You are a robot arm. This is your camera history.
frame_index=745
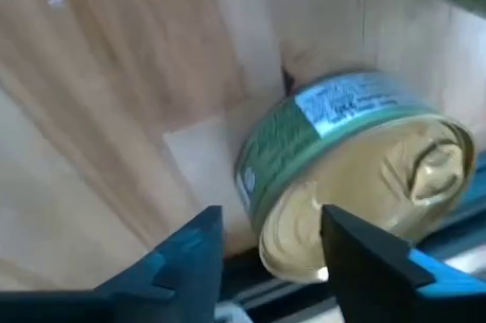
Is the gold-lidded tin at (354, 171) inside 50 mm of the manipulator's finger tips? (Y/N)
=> Y
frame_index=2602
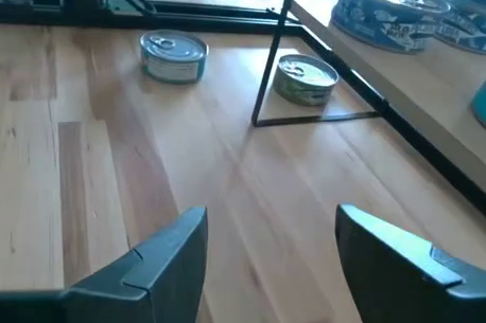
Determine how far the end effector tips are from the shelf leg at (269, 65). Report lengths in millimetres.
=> 283 mm
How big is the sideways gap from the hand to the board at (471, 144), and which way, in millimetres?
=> Right: 111 mm
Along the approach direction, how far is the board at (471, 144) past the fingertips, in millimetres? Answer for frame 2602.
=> 80 mm
